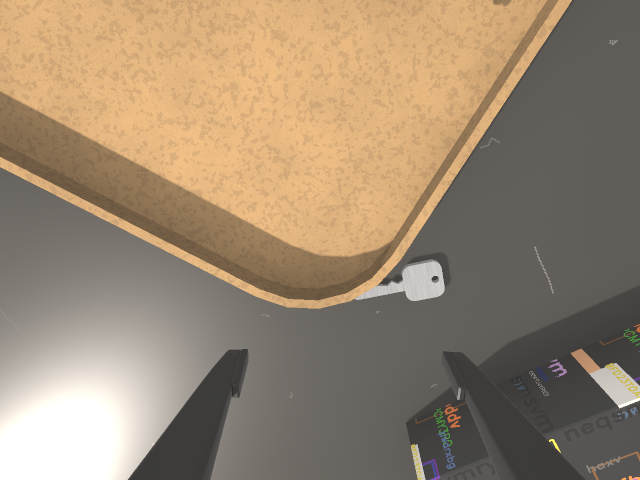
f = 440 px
<question>Quick one: depth of the spot at column 500, row 363?
Options: 9.5 inches | 15.5 inches | 25.3 inches</question>
<answer>9.5 inches</answer>
<question>Camera distance of the key near column 413, row 282?
Options: 8.9 inches | 30.1 inches | 16.4 inches</question>
<answer>8.9 inches</answer>
<question>which of the spot at column 8, row 449 and the spot at column 461, row 96 does the camera see from farther away
Options: the spot at column 8, row 449 | the spot at column 461, row 96</question>
<answer>the spot at column 8, row 449</answer>
<question>Which of the two, the spot at column 134, row 434 or the spot at column 370, row 149, is further from the camera?
Options: the spot at column 134, row 434 | the spot at column 370, row 149</question>
<answer>the spot at column 134, row 434</answer>
<question>Depth of the spot at column 562, row 146 from the viewer?
Options: 8.0 inches | 3.9 inches</question>
<answer>8.0 inches</answer>
<question>does the camera sit more than 20 inches from the spot at column 555, row 265
Options: No | Yes</question>
<answer>No</answer>
